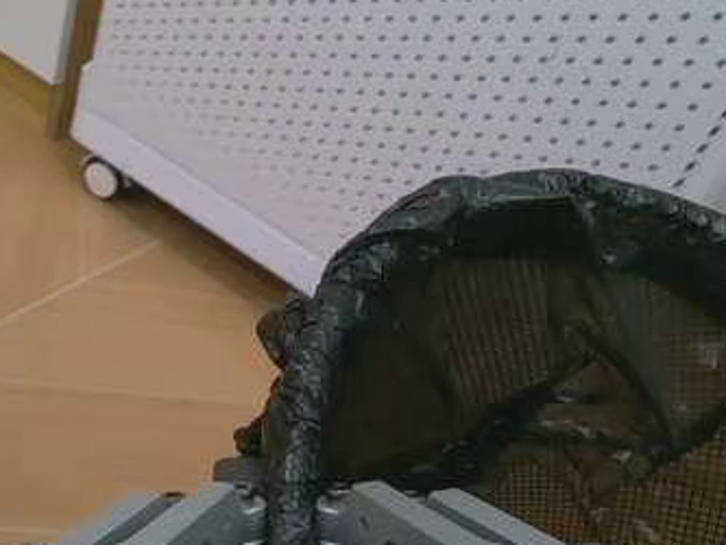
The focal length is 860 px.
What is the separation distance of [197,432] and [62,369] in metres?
0.13

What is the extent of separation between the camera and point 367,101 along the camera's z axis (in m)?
0.71

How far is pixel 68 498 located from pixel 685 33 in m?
0.53

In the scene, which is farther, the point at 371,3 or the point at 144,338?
the point at 144,338

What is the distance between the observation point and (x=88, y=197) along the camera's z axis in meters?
0.93

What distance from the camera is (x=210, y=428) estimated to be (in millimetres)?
724

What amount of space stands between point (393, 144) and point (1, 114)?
0.54m

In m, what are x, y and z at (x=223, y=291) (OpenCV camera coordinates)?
(-0.145, 0.019, 0.879)

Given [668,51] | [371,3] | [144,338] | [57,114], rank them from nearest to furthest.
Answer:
[668,51] < [371,3] < [144,338] < [57,114]

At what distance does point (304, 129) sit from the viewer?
752mm

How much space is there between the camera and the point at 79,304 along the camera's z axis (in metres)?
0.79

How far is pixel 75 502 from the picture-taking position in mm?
611

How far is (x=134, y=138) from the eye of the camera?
2.796 ft

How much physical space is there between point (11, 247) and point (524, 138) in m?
0.49

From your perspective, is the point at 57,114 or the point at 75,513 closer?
the point at 75,513

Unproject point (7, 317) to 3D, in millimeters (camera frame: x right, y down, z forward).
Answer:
(-318, 40, 737)

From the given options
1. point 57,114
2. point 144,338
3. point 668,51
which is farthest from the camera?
point 57,114

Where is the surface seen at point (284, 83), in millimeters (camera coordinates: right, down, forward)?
(-69, -163, 743)

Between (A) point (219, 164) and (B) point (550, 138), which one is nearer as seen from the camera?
(B) point (550, 138)

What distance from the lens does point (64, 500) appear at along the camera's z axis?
0.61m

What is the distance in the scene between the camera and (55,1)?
2.877 feet

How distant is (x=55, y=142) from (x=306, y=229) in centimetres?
38.5

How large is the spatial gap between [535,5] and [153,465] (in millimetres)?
446
